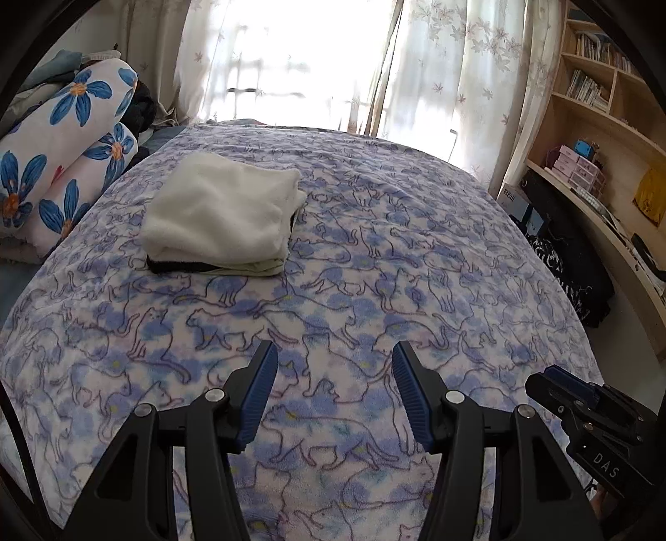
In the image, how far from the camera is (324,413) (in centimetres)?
28.7

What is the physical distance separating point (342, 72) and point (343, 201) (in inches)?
34.53

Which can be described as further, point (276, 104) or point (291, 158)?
point (276, 104)

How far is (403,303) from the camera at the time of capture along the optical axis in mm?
447

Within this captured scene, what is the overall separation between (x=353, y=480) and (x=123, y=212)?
0.732 m

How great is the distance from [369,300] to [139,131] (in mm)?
1193

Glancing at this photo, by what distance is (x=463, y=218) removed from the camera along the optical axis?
71.9 cm

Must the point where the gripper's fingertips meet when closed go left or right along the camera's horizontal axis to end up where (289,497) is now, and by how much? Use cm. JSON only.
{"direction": "left", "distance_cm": 4.5}

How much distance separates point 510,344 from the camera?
420mm

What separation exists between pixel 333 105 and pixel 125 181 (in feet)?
3.394

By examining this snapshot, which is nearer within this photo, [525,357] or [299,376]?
[299,376]

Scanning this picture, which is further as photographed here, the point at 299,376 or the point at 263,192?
the point at 263,192

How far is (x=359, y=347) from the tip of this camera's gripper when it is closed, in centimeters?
24.9

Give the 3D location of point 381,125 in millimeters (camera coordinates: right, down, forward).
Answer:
(266, -845, 1175)

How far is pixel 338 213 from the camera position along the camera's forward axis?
0.597m

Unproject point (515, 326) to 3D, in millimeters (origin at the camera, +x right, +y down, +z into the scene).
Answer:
(408, 97, 457)

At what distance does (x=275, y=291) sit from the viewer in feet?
1.358

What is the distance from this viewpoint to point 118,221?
45.4 centimetres

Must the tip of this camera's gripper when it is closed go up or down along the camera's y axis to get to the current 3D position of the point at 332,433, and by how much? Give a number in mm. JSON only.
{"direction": "down", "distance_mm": 145}

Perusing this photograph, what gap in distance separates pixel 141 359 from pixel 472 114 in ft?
5.238

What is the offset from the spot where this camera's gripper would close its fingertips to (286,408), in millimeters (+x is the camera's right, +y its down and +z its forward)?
(-55, 118, 152)

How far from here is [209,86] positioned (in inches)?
36.43

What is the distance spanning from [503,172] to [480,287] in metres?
1.075

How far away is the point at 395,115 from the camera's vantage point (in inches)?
43.81

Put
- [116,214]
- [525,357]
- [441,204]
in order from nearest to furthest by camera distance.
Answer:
[525,357], [116,214], [441,204]

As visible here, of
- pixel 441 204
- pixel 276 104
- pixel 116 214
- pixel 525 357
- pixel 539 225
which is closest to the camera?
pixel 525 357

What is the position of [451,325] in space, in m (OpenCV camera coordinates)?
(0.220, 0.078, 0.431)
